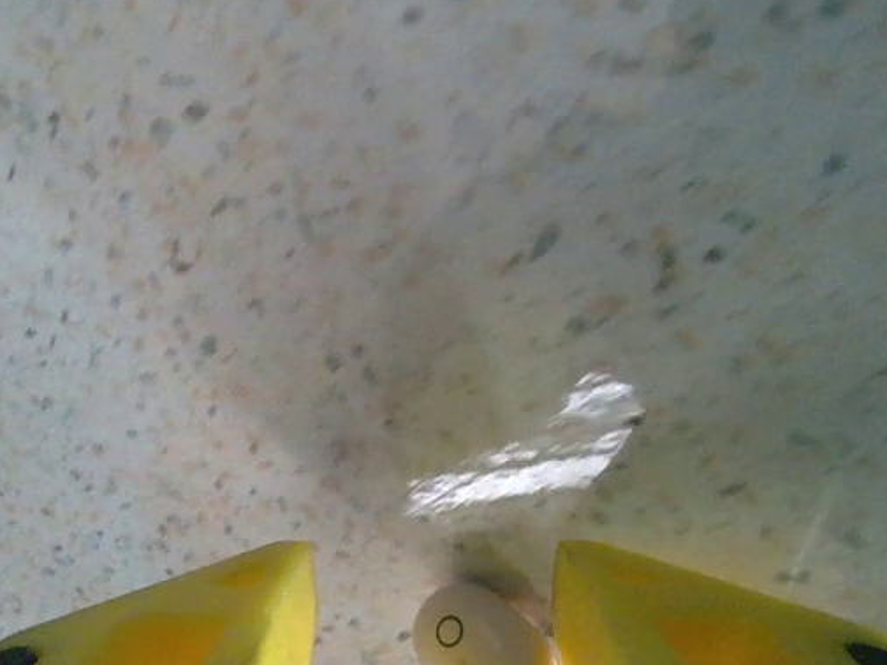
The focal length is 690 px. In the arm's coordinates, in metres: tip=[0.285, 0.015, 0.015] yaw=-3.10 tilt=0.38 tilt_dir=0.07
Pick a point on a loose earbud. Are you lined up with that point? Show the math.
Loose earbud: at (483, 651)
Spot straight below the gripper: (452, 538)
Error right in the image: about 0.008 m
Error up in the image: about -0.010 m
Image right, in the arm's axes = (cos(yaw), sin(yaw)) = (cos(-3.10), sin(-3.10)) = (-0.999, -0.042)
Image up, in the arm's axes = (-sin(yaw), cos(yaw)) = (0.042, -0.999)
Move = error right * image right + error up * image up = 0.008 * (-0.999, -0.042) + (-0.010) * (0.042, -0.999) = (-0.008, 0.010) m
New position = tip + move = (0.285, 0.015) + (-0.008, 0.010) = (0.277, 0.025) m
Distance to move = sqrt((-0.008)^2 + 0.010^2) = 0.013 m
Lined up (within 0.02 m)? 0.013 < 0.02, so yes
